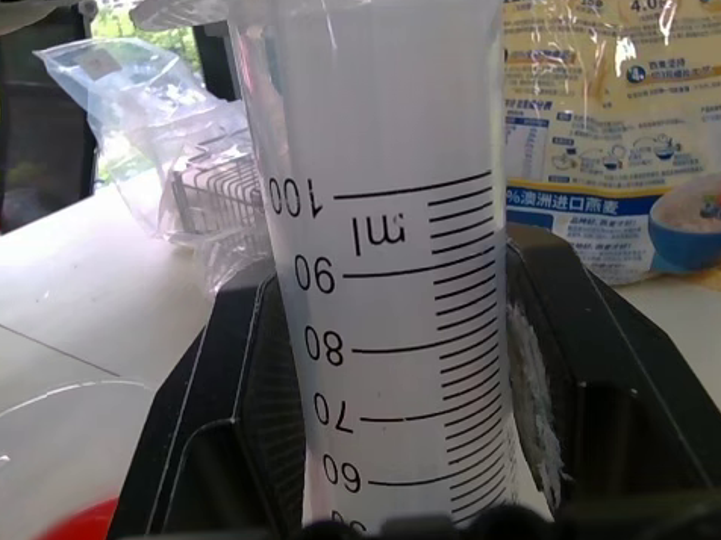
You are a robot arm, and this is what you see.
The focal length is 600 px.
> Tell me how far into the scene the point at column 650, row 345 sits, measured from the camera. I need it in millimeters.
64 millimeters.
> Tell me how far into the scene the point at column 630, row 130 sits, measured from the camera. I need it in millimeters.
348 millimeters.
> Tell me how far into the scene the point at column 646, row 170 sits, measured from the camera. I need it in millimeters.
351 millimeters.
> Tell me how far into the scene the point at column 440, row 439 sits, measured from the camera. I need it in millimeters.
83 millimeters.
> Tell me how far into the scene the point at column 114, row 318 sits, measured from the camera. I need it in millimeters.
424 millimeters.
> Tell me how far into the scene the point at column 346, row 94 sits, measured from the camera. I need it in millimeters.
67 millimeters.
